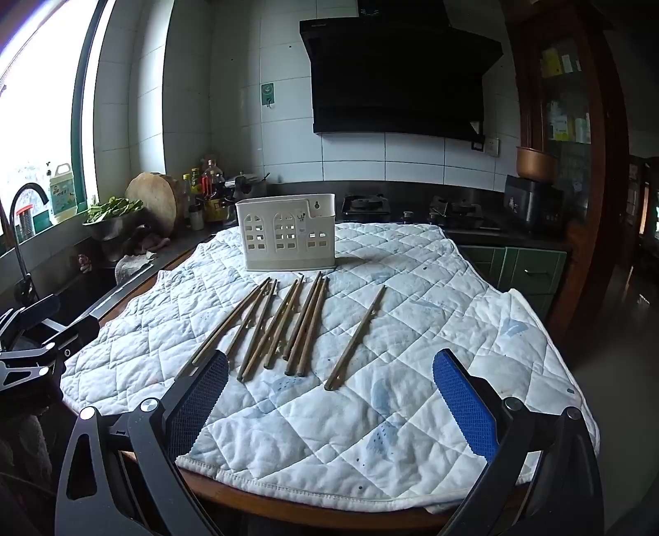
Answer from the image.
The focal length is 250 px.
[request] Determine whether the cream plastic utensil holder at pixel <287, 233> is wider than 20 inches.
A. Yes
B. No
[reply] B. No
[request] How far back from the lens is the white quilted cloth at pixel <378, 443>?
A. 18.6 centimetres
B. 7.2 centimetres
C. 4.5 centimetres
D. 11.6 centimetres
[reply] A. 18.6 centimetres
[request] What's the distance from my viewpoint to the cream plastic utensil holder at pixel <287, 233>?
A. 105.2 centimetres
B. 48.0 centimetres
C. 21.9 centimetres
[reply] B. 48.0 centimetres
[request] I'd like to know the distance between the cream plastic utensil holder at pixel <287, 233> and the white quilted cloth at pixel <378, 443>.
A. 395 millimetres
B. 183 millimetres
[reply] A. 395 millimetres
